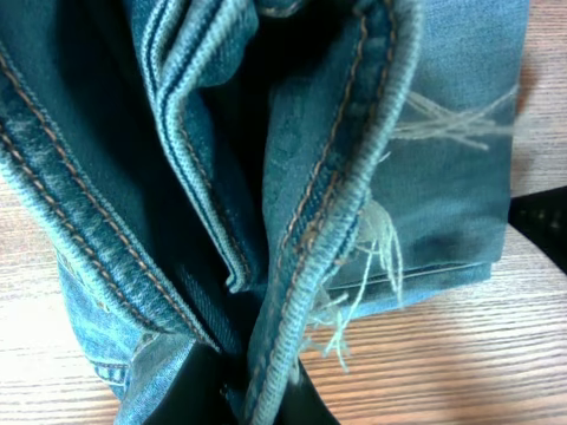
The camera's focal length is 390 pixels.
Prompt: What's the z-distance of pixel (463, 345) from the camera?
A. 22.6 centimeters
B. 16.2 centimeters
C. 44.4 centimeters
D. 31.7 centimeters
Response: D

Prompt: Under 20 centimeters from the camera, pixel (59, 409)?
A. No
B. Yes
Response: A

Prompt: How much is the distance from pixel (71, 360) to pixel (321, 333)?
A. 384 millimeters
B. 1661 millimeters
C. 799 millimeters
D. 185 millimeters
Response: D

